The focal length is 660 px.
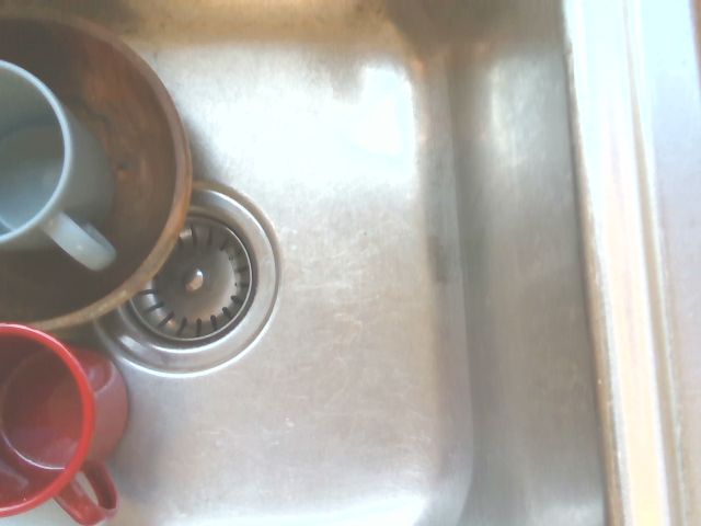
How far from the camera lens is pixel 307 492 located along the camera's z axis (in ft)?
1.29

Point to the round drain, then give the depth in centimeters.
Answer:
(197, 279), 40.5 centimeters

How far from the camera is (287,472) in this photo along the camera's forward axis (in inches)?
15.49

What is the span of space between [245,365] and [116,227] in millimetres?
110

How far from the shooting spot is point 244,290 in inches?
15.86

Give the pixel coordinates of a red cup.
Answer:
[49, 416]

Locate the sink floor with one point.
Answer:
[362,329]

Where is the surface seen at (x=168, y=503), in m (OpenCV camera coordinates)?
(-0.108, 0.145, 0.392)

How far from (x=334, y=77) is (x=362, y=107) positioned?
1.00 inches

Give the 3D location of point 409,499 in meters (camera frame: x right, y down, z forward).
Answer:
(0.034, 0.143, 0.394)

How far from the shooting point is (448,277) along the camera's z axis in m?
0.40

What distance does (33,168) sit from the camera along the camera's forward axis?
1.275ft

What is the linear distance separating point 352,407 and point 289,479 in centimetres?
5.5

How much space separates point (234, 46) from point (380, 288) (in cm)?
17.3

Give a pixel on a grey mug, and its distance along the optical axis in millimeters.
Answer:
[44,186], 388 millimeters

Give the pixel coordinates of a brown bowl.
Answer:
(148, 153)

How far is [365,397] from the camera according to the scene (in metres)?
0.40

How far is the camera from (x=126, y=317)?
1.318ft

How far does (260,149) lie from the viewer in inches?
16.02
